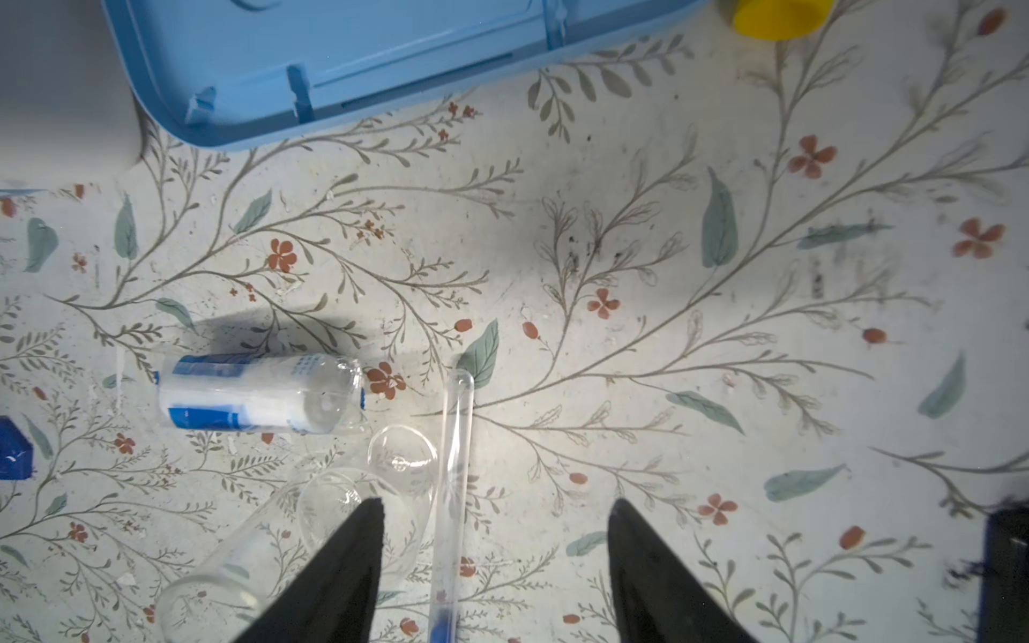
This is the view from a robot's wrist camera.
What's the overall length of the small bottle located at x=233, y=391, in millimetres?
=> Approximately 95 millimetres.
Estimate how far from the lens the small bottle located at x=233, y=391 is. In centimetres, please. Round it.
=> Approximately 16 centimetres.
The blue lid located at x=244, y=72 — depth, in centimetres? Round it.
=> Approximately 15 centimetres.
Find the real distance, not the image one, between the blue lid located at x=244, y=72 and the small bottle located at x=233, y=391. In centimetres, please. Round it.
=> Approximately 13 centimetres.
